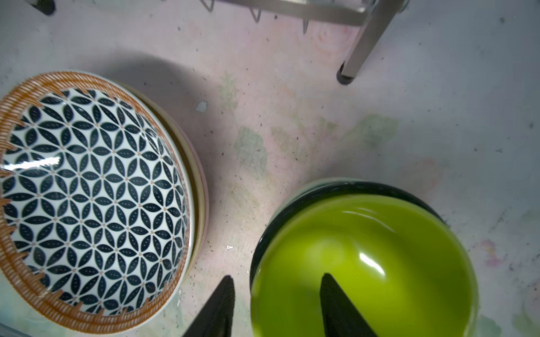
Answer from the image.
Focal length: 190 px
Would the part of the lime bowl at (417, 274) survive a crop that discards the left half of the image? yes
If you covered the right half of this photo with your hand, would most of the star-patterned plate at (96, 219) still be visible? yes
